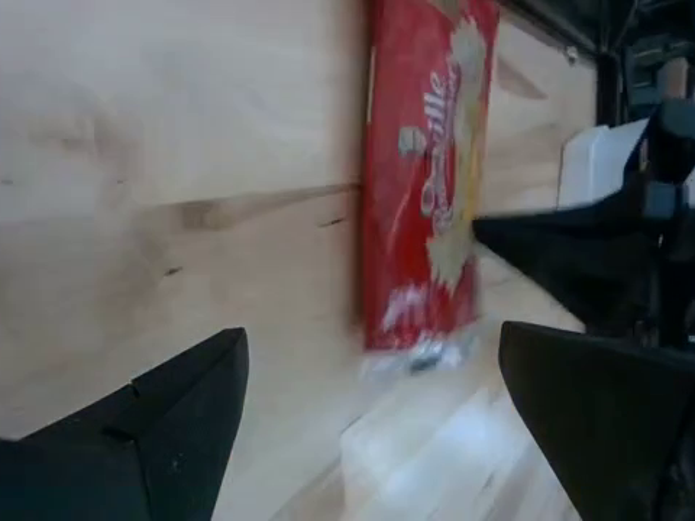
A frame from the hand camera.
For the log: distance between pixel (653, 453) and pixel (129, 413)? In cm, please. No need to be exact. 7 centimeters
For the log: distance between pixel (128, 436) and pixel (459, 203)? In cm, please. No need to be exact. 19 centimeters
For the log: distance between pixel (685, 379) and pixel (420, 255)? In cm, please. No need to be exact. 14 centimeters
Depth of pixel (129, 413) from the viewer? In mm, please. 67 millimeters
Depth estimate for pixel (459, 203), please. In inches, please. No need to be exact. 9 inches
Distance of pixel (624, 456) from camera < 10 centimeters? yes
